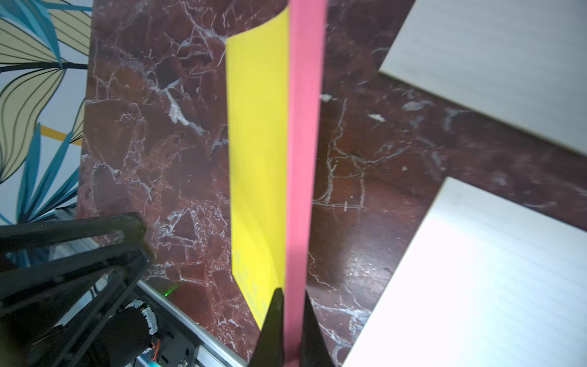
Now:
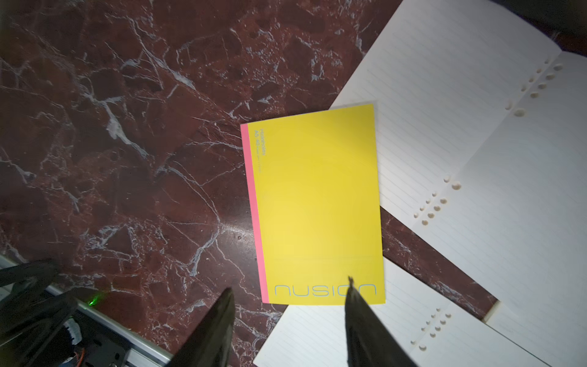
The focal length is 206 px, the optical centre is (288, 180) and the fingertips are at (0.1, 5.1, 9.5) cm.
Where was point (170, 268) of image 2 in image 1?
[231, 253]
